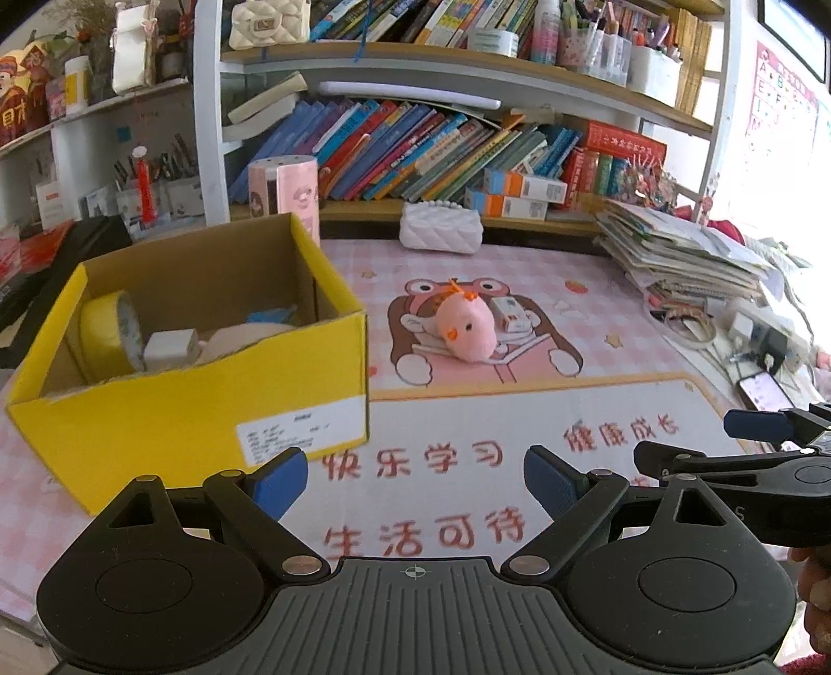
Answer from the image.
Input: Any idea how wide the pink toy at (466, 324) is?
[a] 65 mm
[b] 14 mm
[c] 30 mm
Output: a
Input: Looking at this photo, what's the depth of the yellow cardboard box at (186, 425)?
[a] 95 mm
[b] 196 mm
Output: b
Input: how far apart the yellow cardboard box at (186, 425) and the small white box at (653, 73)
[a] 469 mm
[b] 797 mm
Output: b
